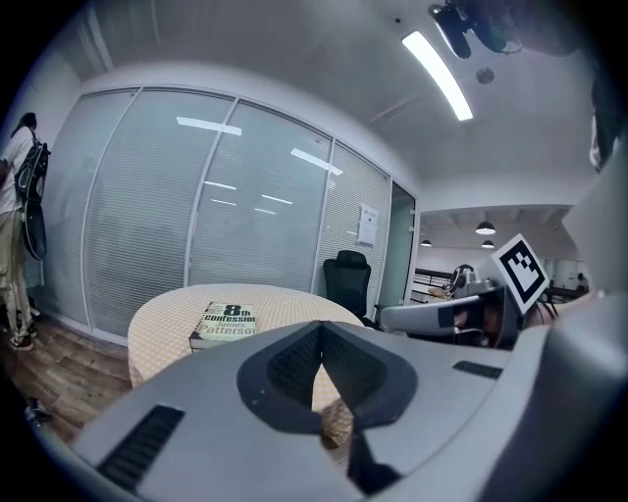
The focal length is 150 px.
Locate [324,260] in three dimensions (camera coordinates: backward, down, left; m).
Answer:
(-1.483, 0.097, -0.088)

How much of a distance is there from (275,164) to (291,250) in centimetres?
79.0

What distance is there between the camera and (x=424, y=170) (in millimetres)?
2468

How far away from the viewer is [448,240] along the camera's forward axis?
4051 millimetres

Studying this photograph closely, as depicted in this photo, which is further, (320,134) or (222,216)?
(320,134)

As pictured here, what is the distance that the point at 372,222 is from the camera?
179.9 cm

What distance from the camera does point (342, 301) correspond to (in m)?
1.38

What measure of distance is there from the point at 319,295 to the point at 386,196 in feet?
5.42

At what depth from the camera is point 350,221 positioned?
163.2 centimetres

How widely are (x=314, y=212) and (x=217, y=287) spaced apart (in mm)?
1037

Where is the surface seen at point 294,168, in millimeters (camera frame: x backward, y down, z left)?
(-1269, -773, 193)

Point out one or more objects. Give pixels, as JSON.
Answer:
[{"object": "glass wall", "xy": [195, 225]}]

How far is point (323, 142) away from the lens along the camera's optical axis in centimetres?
140.0

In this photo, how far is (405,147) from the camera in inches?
82.63

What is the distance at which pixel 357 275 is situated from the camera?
146.1 centimetres

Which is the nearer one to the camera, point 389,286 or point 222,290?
point 222,290

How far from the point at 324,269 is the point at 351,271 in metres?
0.28
